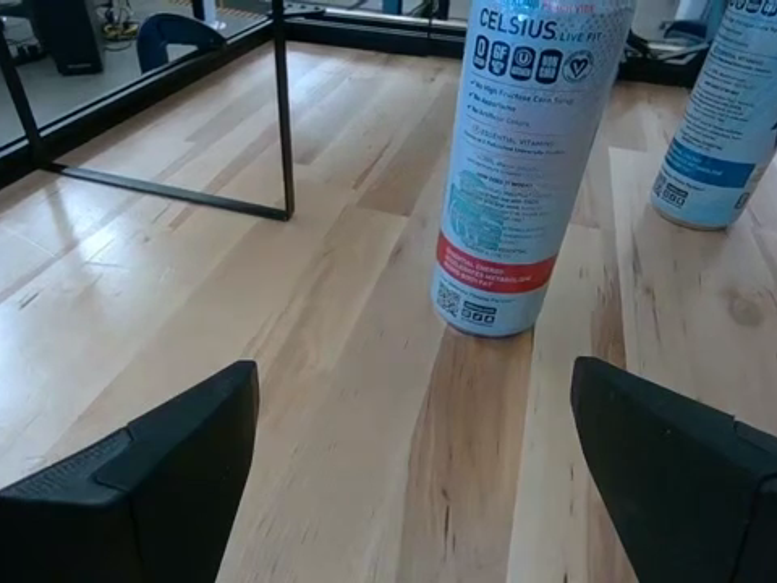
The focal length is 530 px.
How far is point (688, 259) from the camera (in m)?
0.322
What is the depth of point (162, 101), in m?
0.495
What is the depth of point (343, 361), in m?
0.249
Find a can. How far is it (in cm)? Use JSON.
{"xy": [544, 42], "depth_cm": 17.2}
